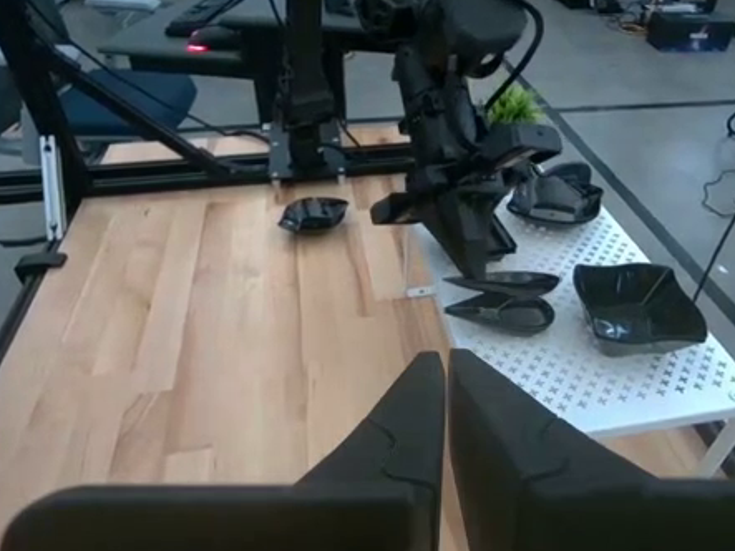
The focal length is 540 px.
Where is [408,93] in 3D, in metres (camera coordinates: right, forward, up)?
(0.035, 0.443, 0.150)

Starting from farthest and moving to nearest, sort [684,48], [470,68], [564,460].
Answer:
[684,48] → [470,68] → [564,460]

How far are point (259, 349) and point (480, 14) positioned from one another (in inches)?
16.43

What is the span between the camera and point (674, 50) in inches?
155.01

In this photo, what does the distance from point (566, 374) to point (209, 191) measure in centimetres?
65.7

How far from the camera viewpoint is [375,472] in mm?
59

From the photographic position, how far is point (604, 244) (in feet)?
1.744

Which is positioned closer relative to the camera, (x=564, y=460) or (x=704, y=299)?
(x=564, y=460)

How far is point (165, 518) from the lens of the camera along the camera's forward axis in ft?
0.114

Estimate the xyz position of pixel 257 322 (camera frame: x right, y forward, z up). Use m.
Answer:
(-0.130, 0.652, -0.057)

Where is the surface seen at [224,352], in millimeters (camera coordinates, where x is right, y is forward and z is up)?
(-161, 617, -88)

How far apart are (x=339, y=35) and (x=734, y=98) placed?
3.296m

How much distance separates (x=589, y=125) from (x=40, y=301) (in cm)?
301.3

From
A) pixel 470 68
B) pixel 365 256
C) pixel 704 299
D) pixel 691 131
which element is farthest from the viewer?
pixel 691 131

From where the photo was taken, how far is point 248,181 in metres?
0.886

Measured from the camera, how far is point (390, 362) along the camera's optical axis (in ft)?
1.968

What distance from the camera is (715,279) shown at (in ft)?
6.599

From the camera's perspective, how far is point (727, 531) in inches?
1.35

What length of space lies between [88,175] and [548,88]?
3192 millimetres

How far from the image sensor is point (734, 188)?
8.177ft

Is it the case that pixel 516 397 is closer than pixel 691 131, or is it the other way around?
pixel 516 397

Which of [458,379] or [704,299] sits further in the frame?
[704,299]

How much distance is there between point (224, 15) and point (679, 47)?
156.58 inches
